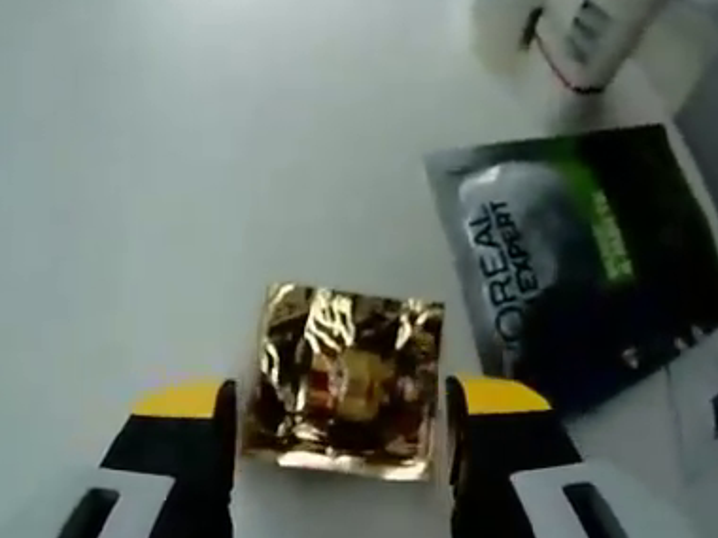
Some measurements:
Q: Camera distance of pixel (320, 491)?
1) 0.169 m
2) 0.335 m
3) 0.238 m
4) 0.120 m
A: 4) 0.120 m
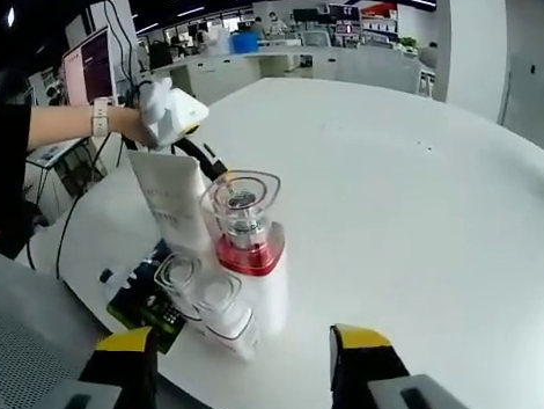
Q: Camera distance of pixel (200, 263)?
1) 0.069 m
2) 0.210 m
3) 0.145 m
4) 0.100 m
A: 3) 0.145 m
